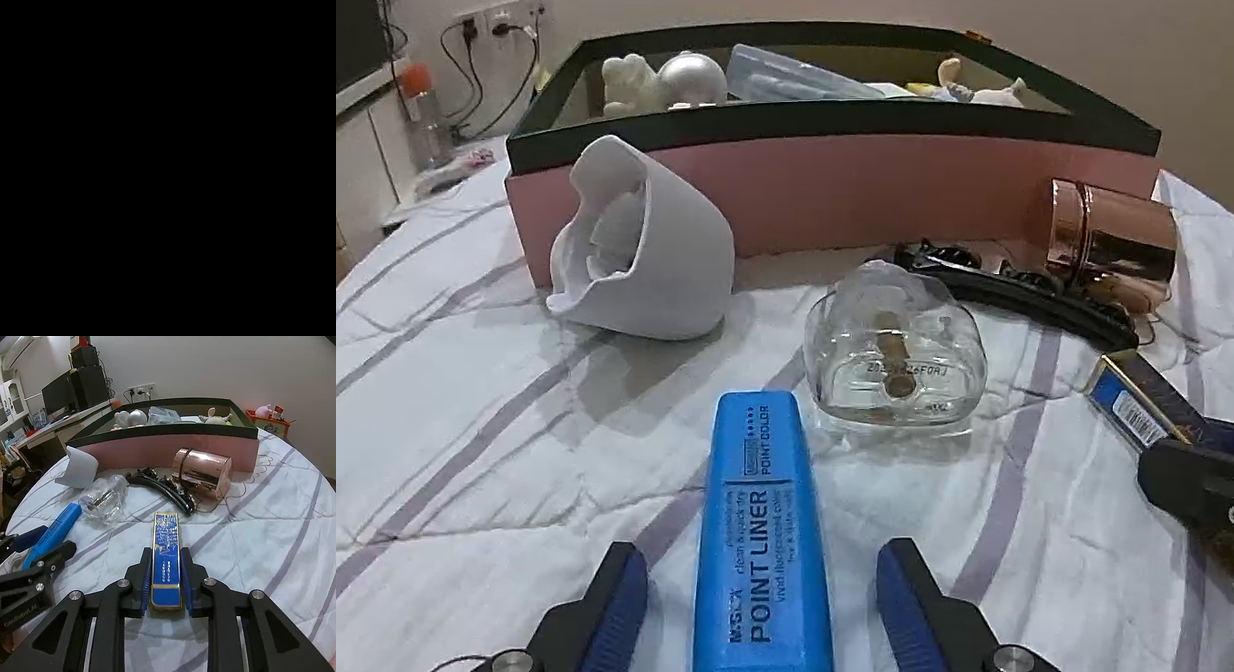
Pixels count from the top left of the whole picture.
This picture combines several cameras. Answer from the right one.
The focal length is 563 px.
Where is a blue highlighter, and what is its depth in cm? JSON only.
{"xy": [760, 595], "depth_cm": 9.4}
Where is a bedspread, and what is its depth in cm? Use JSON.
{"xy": [422, 450], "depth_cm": 13.7}
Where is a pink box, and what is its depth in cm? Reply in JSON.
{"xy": [860, 213], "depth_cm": 19.6}
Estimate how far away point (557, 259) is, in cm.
15.9
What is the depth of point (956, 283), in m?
0.176
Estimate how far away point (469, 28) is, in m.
0.924
